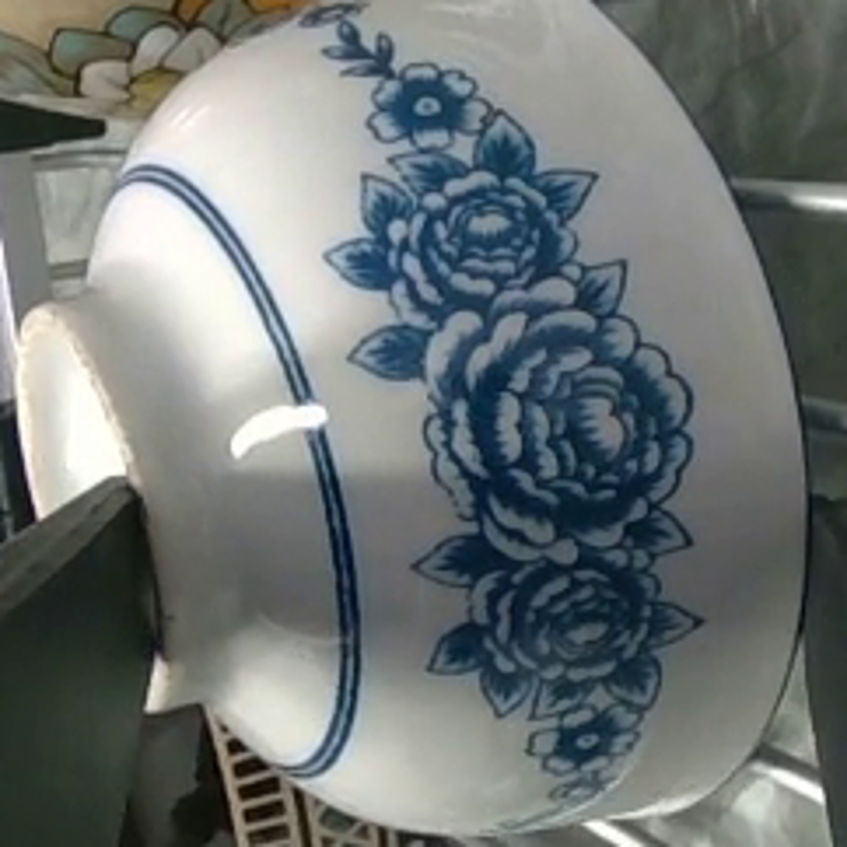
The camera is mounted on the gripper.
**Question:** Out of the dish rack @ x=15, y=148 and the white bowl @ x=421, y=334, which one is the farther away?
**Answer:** dish rack

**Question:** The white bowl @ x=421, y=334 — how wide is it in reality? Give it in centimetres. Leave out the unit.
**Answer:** 6.8

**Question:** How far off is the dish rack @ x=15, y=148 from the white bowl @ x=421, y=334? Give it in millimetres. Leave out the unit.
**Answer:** 181

